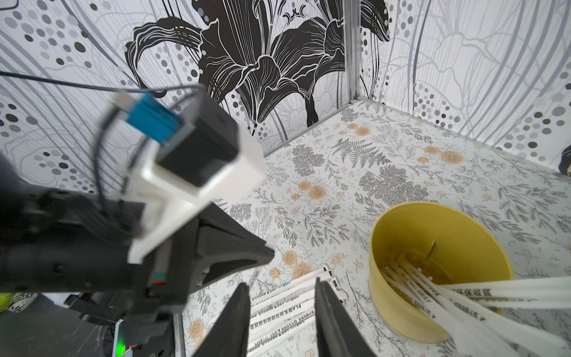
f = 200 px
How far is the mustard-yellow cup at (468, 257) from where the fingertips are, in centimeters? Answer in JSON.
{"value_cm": 24.6}
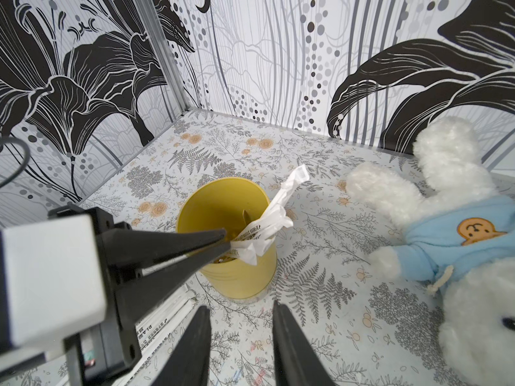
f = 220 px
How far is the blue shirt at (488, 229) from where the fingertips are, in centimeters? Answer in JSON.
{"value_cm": 31.5}
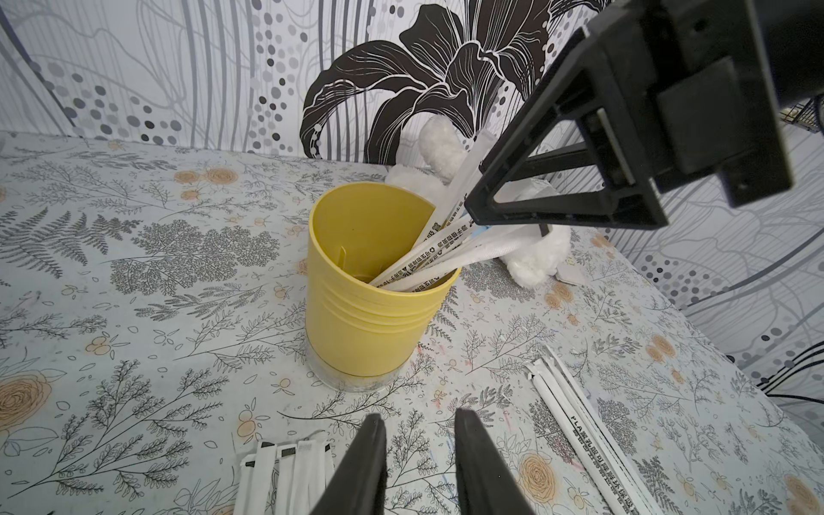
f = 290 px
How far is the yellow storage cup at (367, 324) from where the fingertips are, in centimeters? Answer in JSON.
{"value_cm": 10.7}
